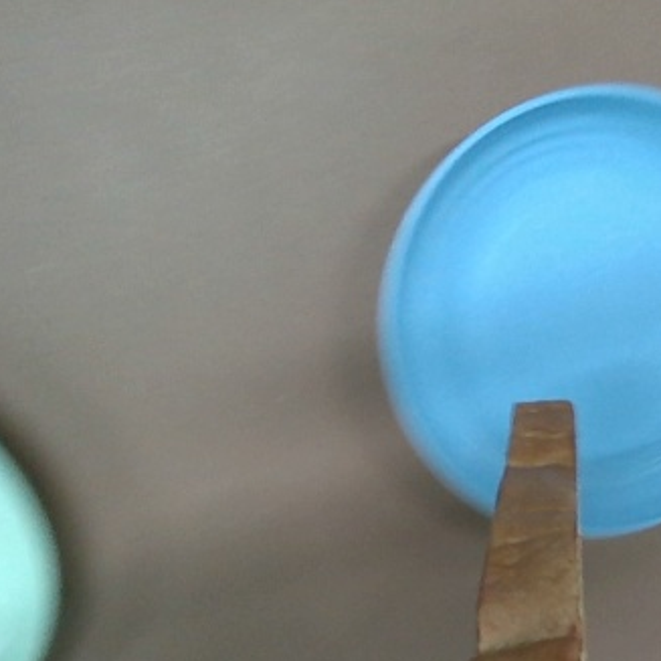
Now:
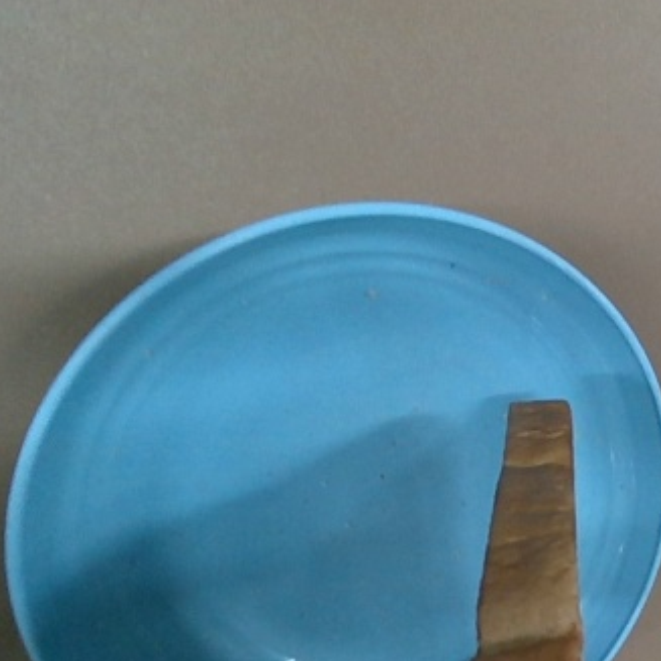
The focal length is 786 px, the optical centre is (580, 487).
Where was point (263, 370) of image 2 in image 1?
[513, 223]
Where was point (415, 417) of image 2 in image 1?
[613, 253]
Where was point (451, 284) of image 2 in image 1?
[630, 152]
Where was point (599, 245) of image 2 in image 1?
out of view
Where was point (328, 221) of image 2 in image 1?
[548, 111]
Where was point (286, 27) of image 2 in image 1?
out of view
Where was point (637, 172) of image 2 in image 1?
out of view
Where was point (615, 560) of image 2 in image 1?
out of view
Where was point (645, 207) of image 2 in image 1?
out of view
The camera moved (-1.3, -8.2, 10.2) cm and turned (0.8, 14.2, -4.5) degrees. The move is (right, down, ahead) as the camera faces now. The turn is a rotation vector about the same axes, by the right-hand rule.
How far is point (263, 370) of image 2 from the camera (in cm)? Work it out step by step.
Match in image 1: (513, 223)
Lens distortion: small
Without the rotation = (513, 223) rotated by (-0.8, -14.2, 4.5) degrees = (331, 210)
Shift in y = 210 - 370 = -160 px
Pixels from centre = 210 - 487 = -277 px
Depth = (focal length * move down - pixels from centre * move ahead) / shift = (786 * (-8.2) - (-277) * 10.2) / (-160) = (-6445.2 - (-2825.4)) / (-160) = -3619.8 / (-160) = 22.6 cm
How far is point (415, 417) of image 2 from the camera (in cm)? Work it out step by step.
Match in image 1: (613, 253)
Lens distortion: small
Without the rotation = (613, 253) rotated by (-0.8, -14.2, 4.5) degrees = (435, 257)
Shift in y = 257 - 417 = -160 px
Pixels from centre = 257 - 487 = -230 px
Depth = (focal length * move down - pixels from centre * move ahead) / shift = (786 * (-8.2) - (-230) * 10.2) / (-160) = (-6445.2 - (-2346)) / (-160) = -4099.2 / (-160) = 25.6 cm
